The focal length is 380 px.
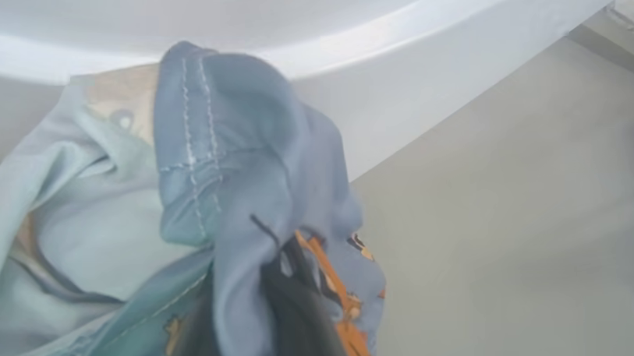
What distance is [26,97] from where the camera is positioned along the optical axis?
0.190 meters

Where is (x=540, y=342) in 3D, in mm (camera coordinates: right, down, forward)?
(384, 286, 697)

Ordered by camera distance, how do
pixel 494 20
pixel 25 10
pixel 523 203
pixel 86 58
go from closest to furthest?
pixel 25 10
pixel 86 58
pixel 494 20
pixel 523 203

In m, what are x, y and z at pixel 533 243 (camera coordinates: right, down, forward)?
(0.439, 0.135, 0.831)

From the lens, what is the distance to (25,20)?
0.547 ft

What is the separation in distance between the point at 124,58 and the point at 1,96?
0.068 meters

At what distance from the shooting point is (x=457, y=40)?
9.88 inches

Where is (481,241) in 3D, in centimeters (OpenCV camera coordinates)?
(30.1, 11.8, 74.4)

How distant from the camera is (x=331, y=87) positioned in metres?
0.259

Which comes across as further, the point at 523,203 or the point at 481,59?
the point at 523,203

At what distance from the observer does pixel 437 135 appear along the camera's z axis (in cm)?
83.6

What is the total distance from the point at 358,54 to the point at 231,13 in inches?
3.25

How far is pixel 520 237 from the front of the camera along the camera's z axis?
0.818 meters

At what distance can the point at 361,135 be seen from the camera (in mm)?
336

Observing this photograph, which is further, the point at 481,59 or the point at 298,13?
the point at 481,59

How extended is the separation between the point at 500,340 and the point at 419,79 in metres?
0.546

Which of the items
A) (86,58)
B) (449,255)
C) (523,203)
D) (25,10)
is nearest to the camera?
(25,10)

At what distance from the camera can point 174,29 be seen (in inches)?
7.92

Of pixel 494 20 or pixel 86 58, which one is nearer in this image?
pixel 86 58

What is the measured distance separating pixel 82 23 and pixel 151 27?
0.111 feet

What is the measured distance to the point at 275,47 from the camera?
233mm

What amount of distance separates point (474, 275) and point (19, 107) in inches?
27.23

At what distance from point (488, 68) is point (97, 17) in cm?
25.9
